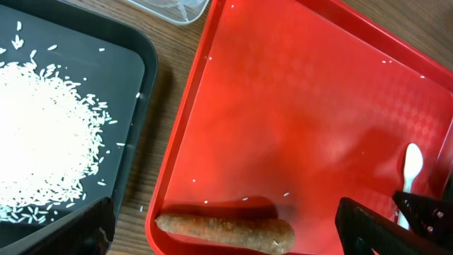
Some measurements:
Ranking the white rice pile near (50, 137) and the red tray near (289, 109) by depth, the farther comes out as the red tray.
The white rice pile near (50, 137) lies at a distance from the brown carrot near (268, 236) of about 216 millimeters.
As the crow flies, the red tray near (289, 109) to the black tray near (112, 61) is 178 millimeters.
